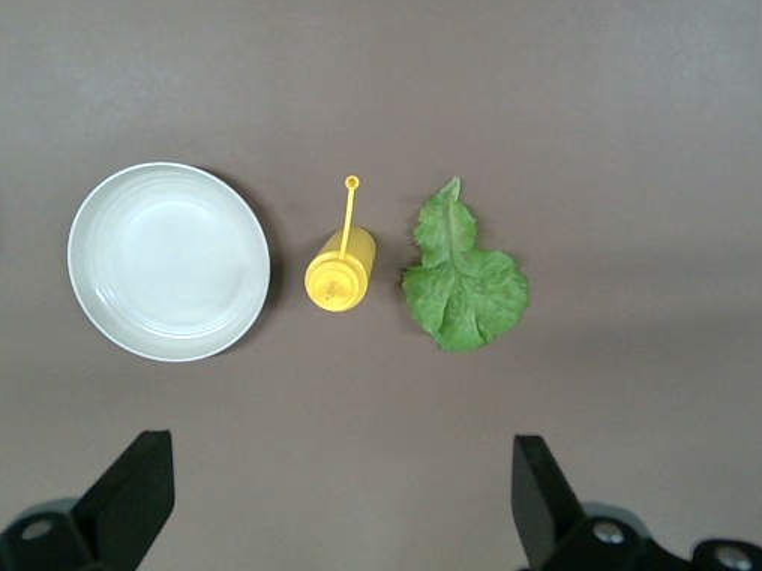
The straight-line distance between the gripper tips and the leaf is 0.420 m.
The lateral correction needed for the yellow squeeze bottle is to the left.
Along the tool axis, the yellow squeeze bottle sits beyond the tool tip by 0.269 m.
